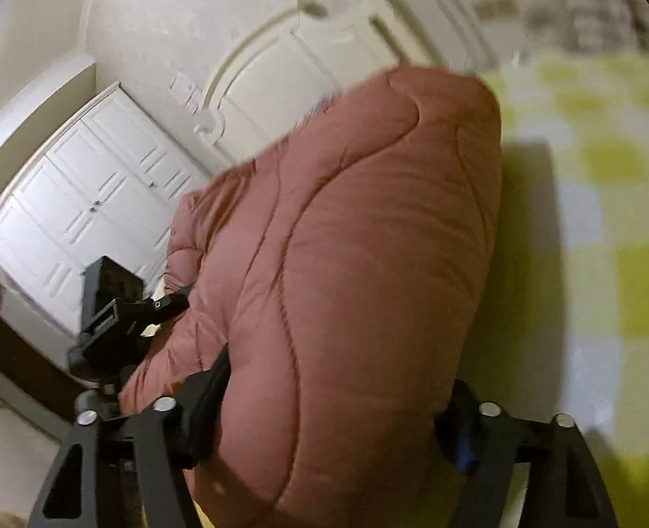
Comparing how far the surface at (109, 103) and the tripod at (111, 314) are from the camera, the nearer is the tripod at (111, 314).
The surface at (476, 410) sits 7.3 centimetres from the camera.
Between the surface at (207, 48) and the surface at (221, 386), the object deeper in the scene is the surface at (207, 48).
The depth of the surface at (80, 247) is 155.0 centimetres.
Going straight from the surface at (476, 410) to the tripod at (111, 314) covers 24.5 centimetres.
